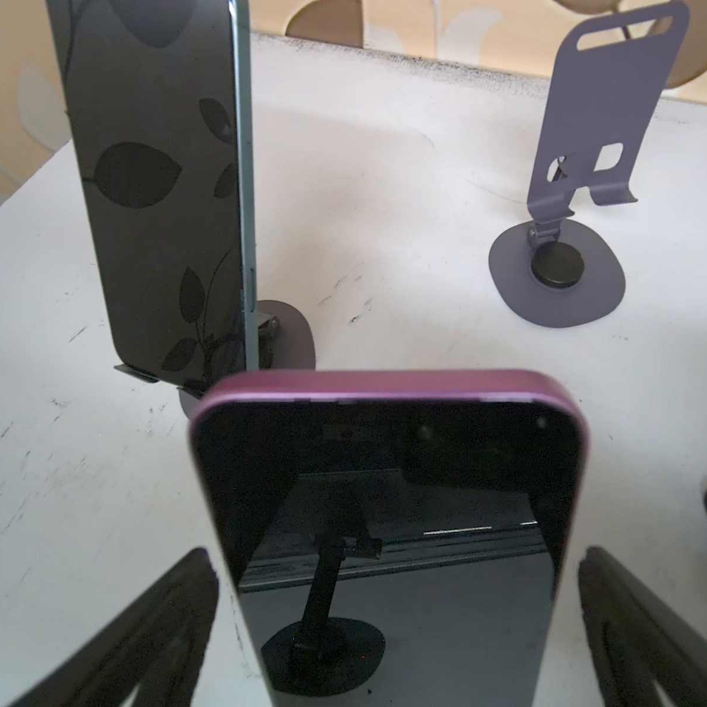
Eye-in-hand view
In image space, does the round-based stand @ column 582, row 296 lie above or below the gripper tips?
above
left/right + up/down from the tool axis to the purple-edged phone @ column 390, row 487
left 0.0 inches and up 1.2 inches
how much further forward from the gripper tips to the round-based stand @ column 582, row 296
6.9 inches
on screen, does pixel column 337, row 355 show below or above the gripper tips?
above
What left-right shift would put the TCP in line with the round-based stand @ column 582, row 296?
right 4.7 inches
